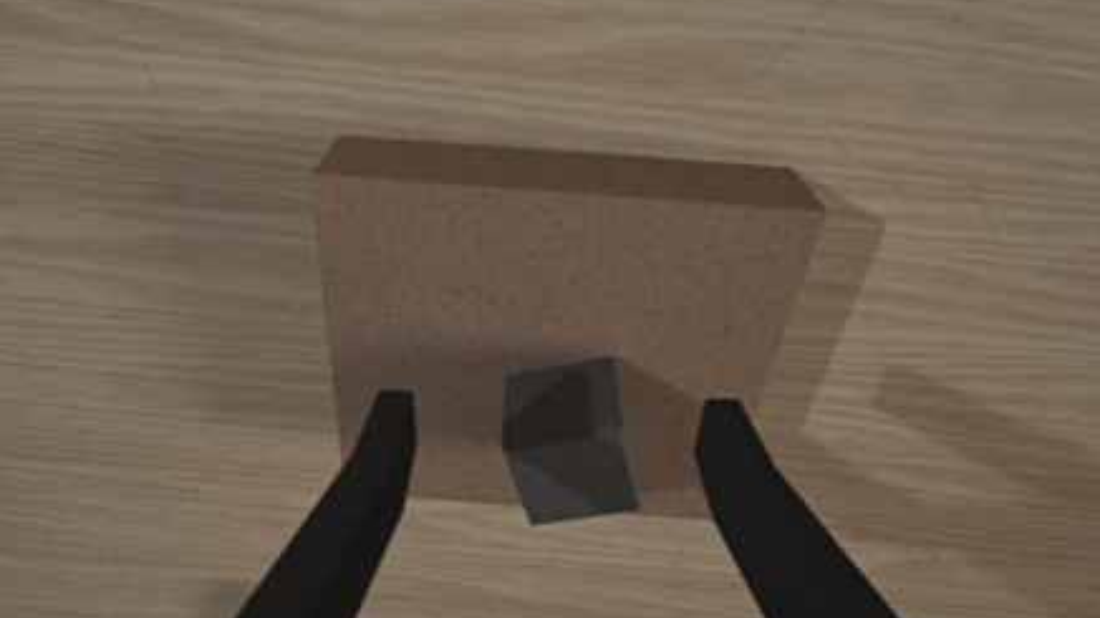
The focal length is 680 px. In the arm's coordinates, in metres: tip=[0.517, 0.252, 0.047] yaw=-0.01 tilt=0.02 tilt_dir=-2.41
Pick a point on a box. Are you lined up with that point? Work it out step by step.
Box: pixel (548, 291)
Where the gripper would land: (552, 305)
Error right in the image ≈ -0.001 m
Error up in the image ≈ 0.004 m
Image right, in the arm's axes = (cos(yaw), sin(yaw)) = (cos(-0.01), sin(-0.01)) = (1.000, -0.010)
Image up, in the arm's axes = (-sin(yaw), cos(yaw)) = (0.010, 1.000)
Move = error right · image right + error up · image up = -0.001 · (1.000, -0.010) + 0.004 · (0.010, 1.000) = (-0.001, 0.004) m
New position = tip + move = (0.517, 0.252) + (-0.001, 0.004) = (0.516, 0.256) m
Distance to move = √((-0.001)² + 0.004²) = 0.004 m
Lined up (within 0.02 m)? 0.004 < 0.02, so yes
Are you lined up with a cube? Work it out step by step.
Cube: pixel (568, 442)
Where the gripper would land: (552, 305)
Error right in the image ≈ 0.005 m
Error up in the image ≈ -0.024 m
Image right, in the arm's axes = (cos(yaw), sin(yaw)) = (cos(-0.01), sin(-0.01)) = (1.000, -0.010)
Image up, in the arm's axes = (-sin(yaw), cos(yaw)) = (0.010, 1.000)
Move = error right · image right + error up · image up = 0.005 · (1.000, -0.010) + (-0.024) · (0.010, 1.000) = (0.005, -0.024) m
New position = tip + move = (0.517, 0.252) + (0.005, -0.024) = (0.522, 0.228) m
Distance to move = √(0.005² + (-0.024)²) = 0.025 m
Lined up (within 0.02 m)? 0.025 ≥ 0.02, so no
